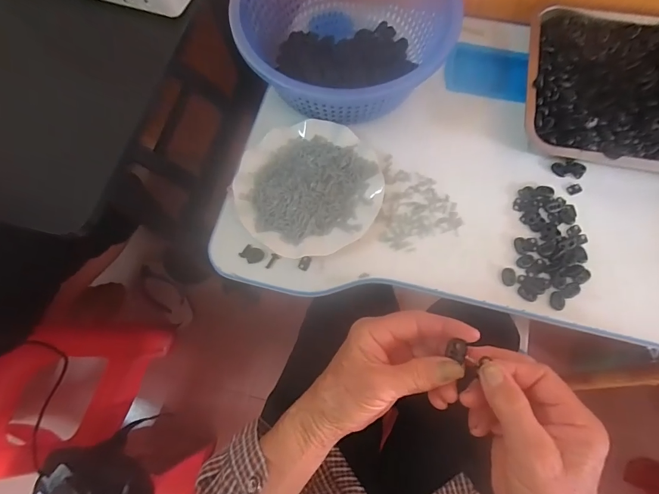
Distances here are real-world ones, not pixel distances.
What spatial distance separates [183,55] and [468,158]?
0.480 metres

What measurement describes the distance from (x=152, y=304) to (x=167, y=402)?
284 mm

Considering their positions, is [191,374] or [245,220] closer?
[245,220]

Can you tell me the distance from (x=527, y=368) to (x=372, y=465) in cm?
40.7

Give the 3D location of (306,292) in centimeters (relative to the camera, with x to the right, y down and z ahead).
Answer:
(-2.8, 5.6, 44.7)

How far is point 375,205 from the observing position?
456 millimetres

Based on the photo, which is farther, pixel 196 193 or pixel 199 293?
pixel 199 293

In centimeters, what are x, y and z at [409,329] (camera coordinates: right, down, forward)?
(6.3, 6.5, 28.8)

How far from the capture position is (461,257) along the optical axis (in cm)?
45.2

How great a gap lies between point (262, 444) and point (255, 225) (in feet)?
0.800

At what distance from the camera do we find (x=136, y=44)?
0.561 m

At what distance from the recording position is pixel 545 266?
0.438m

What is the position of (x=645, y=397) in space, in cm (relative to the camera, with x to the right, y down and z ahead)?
(88.2, 42.0, 102.0)

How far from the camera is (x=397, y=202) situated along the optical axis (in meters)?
0.475

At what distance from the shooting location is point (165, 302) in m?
1.090

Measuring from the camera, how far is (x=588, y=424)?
23.6cm

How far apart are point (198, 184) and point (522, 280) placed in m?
0.581

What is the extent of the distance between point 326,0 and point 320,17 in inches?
0.93

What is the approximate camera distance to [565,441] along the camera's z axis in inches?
9.24

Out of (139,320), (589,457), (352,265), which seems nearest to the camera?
(589,457)

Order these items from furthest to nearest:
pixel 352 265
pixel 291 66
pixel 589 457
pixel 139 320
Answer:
pixel 139 320, pixel 291 66, pixel 352 265, pixel 589 457

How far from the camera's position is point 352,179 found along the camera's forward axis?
1.537 feet

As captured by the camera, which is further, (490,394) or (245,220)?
(245,220)
